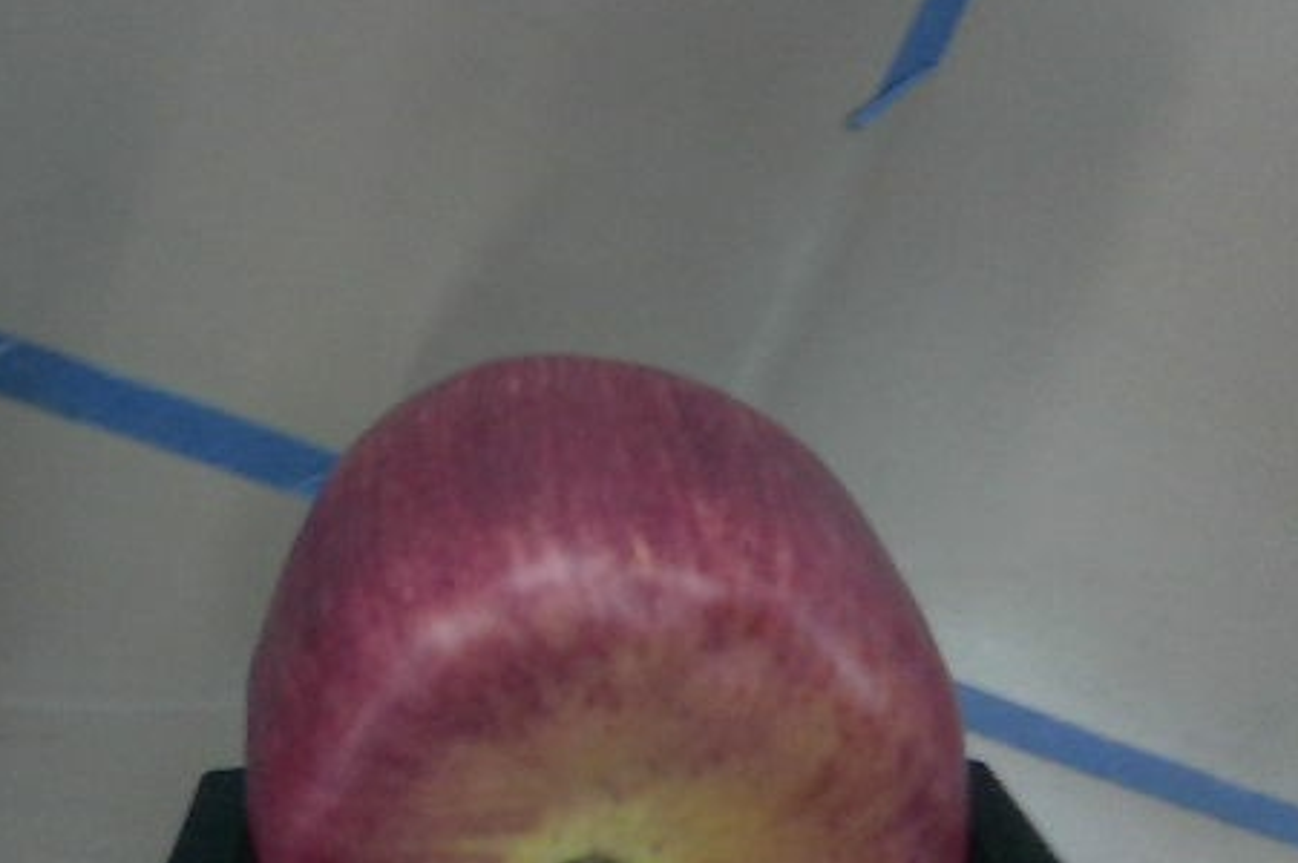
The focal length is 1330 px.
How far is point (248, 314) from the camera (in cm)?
23.2
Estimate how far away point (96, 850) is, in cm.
24.1
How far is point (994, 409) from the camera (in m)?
0.283
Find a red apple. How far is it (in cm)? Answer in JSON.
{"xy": [608, 743], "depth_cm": 12.3}
